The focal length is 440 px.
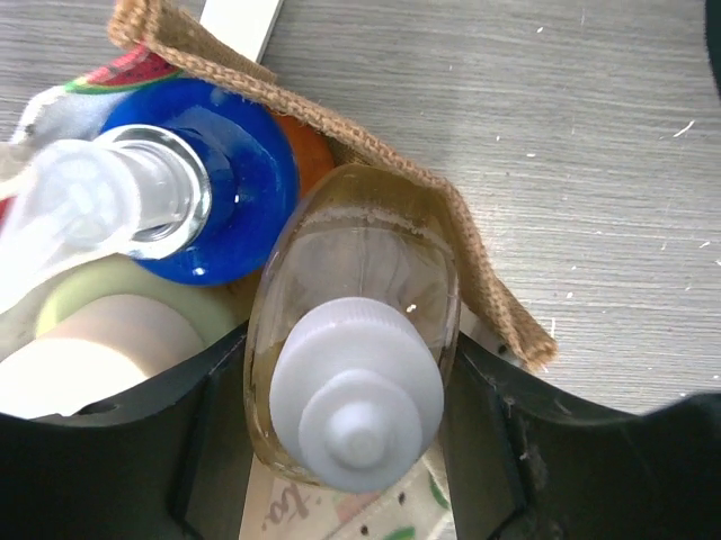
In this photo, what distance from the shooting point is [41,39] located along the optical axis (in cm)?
22.3

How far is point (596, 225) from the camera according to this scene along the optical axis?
262 mm

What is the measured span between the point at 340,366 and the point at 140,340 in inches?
2.34

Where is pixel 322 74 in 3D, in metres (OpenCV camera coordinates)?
(-0.017, -0.106, 0.233)

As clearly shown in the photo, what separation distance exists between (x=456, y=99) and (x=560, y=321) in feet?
0.49

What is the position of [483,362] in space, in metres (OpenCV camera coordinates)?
(0.030, 0.020, 0.102)

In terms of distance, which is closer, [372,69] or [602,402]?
[372,69]

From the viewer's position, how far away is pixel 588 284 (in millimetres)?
272

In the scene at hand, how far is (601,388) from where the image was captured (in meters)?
0.29

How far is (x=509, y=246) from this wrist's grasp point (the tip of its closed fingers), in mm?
152

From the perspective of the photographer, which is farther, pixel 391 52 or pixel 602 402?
pixel 602 402

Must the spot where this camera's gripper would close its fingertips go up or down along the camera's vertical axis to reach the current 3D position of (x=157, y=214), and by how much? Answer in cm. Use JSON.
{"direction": "up", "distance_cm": 3.1}

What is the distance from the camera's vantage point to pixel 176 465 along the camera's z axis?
0.07 meters

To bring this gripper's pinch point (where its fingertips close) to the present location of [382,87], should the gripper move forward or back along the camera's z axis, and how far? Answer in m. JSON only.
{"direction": "forward", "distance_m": 0.086}

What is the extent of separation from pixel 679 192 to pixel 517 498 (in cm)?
26.6

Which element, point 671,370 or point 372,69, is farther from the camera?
point 671,370

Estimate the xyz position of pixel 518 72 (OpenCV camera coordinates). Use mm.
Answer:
(88, -109, 236)

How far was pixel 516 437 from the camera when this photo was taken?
0.226 ft

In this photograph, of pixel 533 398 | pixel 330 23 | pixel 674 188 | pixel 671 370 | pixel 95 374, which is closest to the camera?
pixel 533 398

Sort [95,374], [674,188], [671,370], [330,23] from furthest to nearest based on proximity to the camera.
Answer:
[671,370]
[674,188]
[330,23]
[95,374]

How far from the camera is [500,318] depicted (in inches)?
4.82

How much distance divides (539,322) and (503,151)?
0.357 feet

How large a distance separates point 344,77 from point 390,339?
0.608ft

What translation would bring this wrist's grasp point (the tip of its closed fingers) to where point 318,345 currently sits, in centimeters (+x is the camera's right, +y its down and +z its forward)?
(-0.5, -0.3, -5.8)

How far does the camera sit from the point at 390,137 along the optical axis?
243 millimetres

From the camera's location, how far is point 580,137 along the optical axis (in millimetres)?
247

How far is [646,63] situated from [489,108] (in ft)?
0.29
